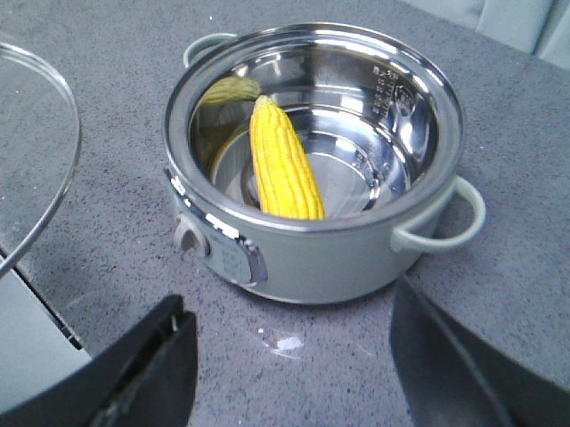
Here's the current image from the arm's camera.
1. How wide is the pot, so I know how far to open the claw (centimeters)?
About 21.9 centimetres.
2. Depth of the corn located at (288, 189) from the viewer (centimeters)?
The camera is 35.2 centimetres from the corn located at (288, 189).
3. For the log: distance between the corn located at (288, 189) and the pot located at (372, 110) (centimeters)?
~13.9 centimetres
